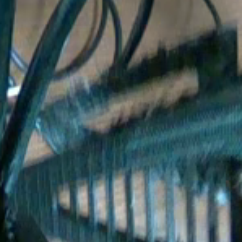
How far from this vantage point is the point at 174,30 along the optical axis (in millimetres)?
467

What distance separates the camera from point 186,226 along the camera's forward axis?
0.446 feet

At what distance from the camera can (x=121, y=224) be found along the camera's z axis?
0.138 metres

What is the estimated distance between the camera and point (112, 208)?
136mm

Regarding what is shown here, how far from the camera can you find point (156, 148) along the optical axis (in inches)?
4.97

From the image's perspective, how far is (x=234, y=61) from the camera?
0.197 meters

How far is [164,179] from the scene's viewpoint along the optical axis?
0.439 ft

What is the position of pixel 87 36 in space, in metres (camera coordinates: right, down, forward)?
(-0.024, -0.060, 0.385)

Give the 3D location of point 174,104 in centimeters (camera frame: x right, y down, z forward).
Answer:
(1.1, -0.4, 12.9)

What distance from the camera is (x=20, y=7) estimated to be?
13.41 inches

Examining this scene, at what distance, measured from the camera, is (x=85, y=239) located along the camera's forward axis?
0.138 m
